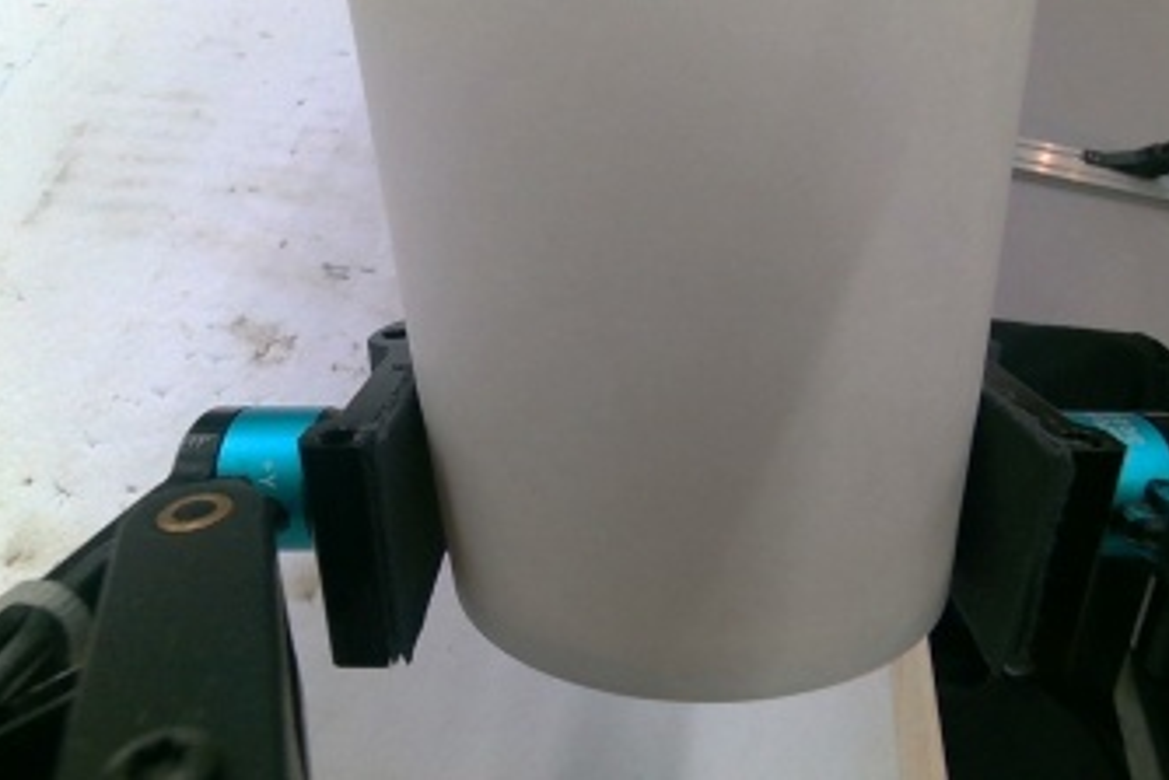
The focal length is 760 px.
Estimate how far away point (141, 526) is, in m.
0.063
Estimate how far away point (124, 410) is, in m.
0.202
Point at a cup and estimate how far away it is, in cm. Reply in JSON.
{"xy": [687, 292], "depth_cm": 5.9}
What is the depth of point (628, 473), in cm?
6.6
